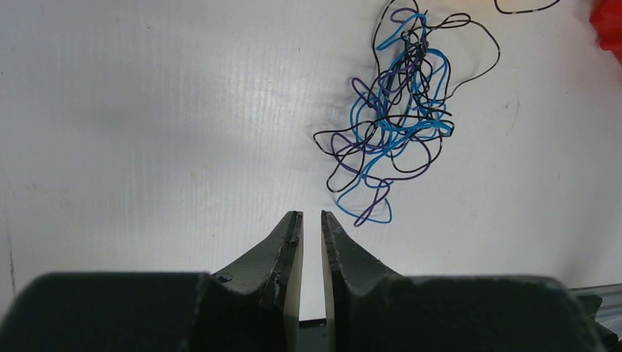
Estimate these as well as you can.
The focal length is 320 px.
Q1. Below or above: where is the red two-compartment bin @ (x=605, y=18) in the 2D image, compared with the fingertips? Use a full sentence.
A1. In the 2D image, the red two-compartment bin @ (x=605, y=18) is above the fingertips.

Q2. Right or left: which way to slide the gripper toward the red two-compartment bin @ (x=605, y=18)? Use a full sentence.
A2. To grasp the red two-compartment bin @ (x=605, y=18), the jaws have to slide right.

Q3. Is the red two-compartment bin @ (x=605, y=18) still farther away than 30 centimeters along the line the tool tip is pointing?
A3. no

